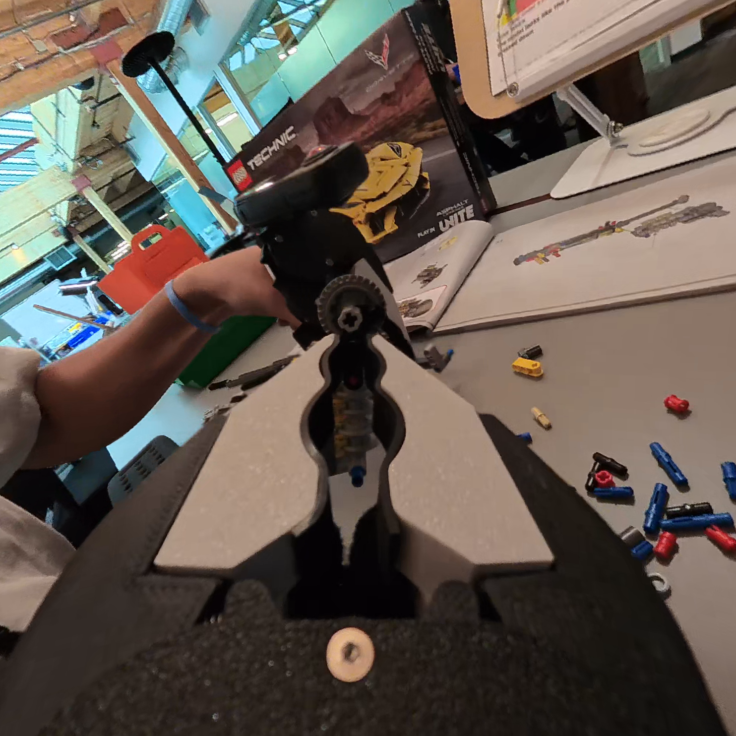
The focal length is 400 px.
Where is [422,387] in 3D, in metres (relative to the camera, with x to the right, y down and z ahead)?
(0.014, 0.005, 0.105)

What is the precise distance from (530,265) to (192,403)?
21.65 inches

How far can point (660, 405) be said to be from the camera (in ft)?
0.720

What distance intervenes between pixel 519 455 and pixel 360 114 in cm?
58.3

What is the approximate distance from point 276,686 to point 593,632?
0.043 metres

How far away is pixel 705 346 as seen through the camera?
234 mm

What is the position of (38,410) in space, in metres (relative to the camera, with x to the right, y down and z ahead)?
(-0.306, 0.039, 0.360)

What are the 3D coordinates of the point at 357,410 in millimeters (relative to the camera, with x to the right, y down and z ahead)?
(-4, 16, 145)

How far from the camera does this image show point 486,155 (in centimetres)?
205.1

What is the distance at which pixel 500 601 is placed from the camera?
0.192 feet

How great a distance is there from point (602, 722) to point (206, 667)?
46 millimetres

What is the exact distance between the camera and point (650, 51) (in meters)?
3.052

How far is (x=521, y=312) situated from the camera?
1.151ft

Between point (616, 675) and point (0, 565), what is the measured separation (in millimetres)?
351

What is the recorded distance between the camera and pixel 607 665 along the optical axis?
52 mm

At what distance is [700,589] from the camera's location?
0.152 m

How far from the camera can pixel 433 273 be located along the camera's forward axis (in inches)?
19.22
